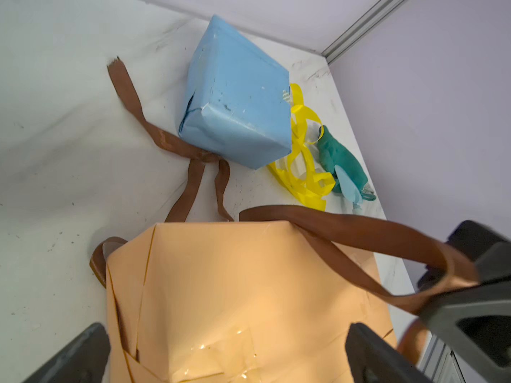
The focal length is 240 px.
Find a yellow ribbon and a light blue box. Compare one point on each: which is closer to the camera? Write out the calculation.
Yellow ribbon: at (307, 189), depth: about 42.3 cm
Light blue box: at (235, 121), depth: about 27.3 cm
Compare the depths: 27.3 < 42.3
Closer: light blue box
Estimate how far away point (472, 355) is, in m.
0.13
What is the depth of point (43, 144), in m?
0.23
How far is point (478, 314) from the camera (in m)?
0.12
